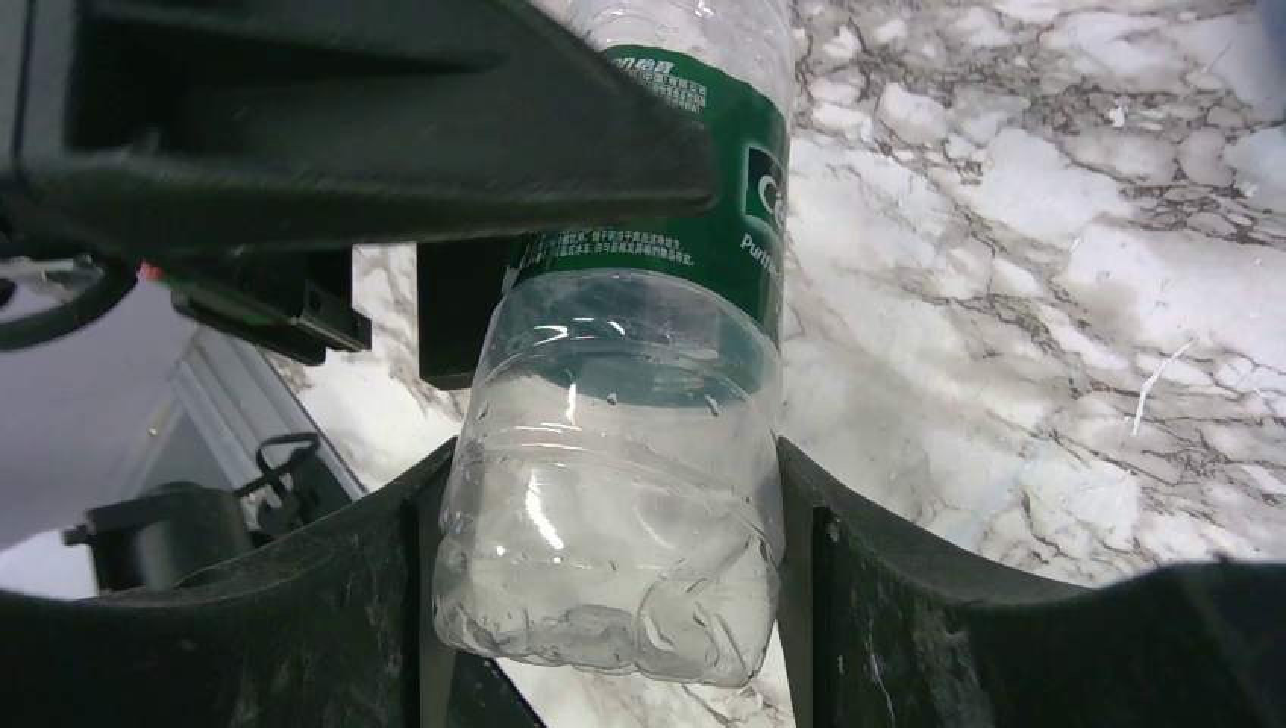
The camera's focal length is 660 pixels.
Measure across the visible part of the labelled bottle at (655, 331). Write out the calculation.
Real size ≈ 5.2 cm
Endpoints: (497, 313), (777, 346)
Apparent size = √((777 - 497)² + (346 - 313)²) = 282 px
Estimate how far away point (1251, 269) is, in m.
0.246
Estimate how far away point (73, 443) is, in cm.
55.0
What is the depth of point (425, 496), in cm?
10.8
